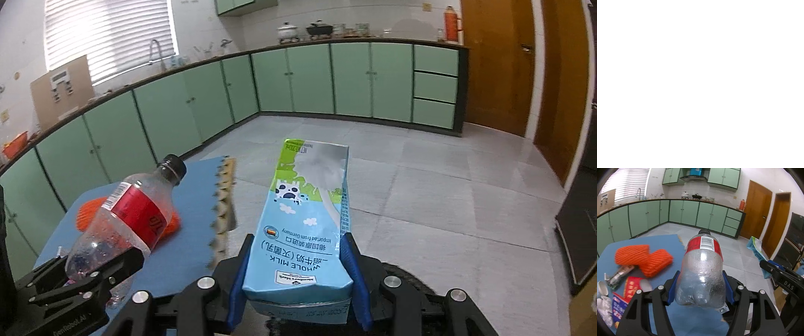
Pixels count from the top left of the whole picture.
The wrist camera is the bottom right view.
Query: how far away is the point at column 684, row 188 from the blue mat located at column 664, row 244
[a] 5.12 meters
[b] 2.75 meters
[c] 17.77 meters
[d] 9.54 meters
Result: [b]
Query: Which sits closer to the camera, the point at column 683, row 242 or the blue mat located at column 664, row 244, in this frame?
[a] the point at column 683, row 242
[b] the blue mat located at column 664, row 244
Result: [b]
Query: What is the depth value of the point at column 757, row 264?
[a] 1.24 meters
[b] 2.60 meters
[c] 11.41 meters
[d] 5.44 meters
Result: [a]
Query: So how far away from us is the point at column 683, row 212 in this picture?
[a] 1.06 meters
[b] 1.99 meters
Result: [b]
